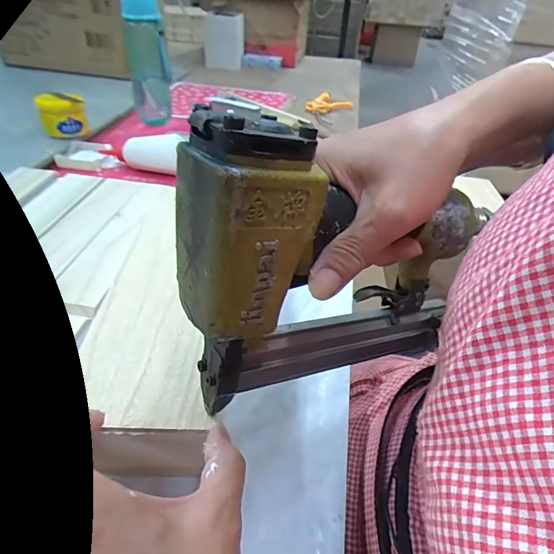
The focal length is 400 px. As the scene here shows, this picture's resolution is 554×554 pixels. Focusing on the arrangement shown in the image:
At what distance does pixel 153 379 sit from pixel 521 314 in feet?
0.72

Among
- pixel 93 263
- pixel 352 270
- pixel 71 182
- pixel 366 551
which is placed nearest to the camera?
pixel 352 270

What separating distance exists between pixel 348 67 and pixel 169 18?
130.6 cm

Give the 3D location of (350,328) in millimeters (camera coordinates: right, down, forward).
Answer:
(51, 36, 278)

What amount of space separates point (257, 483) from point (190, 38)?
8.349 feet

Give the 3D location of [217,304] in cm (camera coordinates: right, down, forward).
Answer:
(-2.7, 1.3, 18.5)

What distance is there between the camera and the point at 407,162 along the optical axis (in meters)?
0.20

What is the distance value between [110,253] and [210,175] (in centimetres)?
34.4

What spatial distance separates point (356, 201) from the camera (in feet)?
0.71

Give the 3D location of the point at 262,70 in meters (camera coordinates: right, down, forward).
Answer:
(-0.048, -0.705, 1.370)

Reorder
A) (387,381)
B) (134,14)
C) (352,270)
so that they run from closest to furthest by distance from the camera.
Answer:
(352,270) → (387,381) → (134,14)

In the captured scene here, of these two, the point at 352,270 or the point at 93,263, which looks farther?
the point at 93,263

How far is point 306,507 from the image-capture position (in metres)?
0.27

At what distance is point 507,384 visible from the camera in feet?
0.41

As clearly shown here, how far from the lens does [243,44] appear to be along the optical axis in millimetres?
1383

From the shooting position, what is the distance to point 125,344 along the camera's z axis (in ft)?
0.95

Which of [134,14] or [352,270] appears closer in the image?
[352,270]

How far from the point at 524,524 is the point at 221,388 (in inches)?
6.08

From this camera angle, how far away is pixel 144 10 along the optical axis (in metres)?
0.74

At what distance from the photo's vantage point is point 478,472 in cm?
12.8

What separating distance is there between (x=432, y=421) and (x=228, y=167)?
0.13 metres

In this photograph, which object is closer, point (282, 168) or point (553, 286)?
point (553, 286)

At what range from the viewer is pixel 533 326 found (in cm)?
12.6
